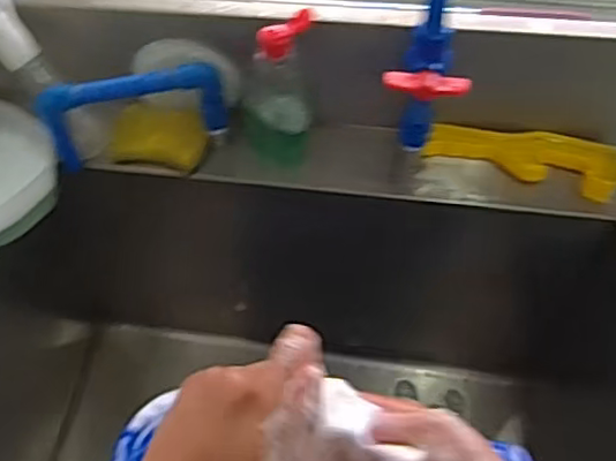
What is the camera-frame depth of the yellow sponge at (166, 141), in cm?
77.1
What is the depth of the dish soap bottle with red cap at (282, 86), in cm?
71.5
